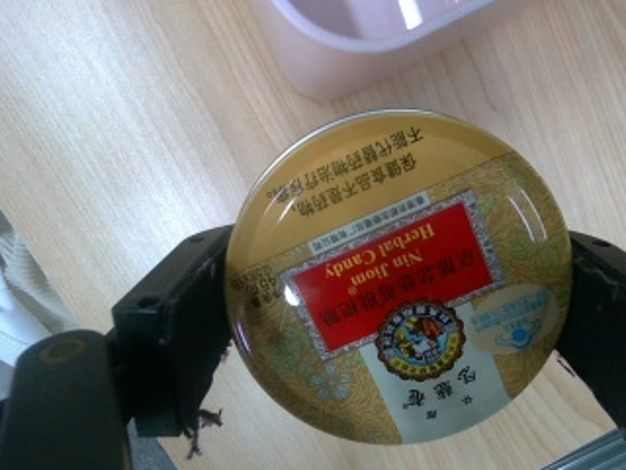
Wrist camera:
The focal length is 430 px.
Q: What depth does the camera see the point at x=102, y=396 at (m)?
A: The z-distance from the camera to the point at x=102, y=396 is 0.057 m.
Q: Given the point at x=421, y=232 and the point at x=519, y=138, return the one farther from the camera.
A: Measured from the camera, the farther of the point at x=421, y=232 and the point at x=519, y=138 is the point at x=519, y=138.
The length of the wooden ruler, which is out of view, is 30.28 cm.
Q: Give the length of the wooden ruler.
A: 30.28 cm
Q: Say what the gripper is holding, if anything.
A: The gripper is holding a round gold candy tin between its black fingers.
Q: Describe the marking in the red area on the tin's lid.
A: The red area has the words "Nin Jiom Herbal Candy" and Chinese characters printed on it.
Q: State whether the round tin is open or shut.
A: The round tin is shut.
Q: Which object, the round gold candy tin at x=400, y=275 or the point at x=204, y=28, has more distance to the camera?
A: Looking at the round gold candy tin at x=400, y=275 and the point at x=204, y=28, the one further back is the point at x=204, y=28.
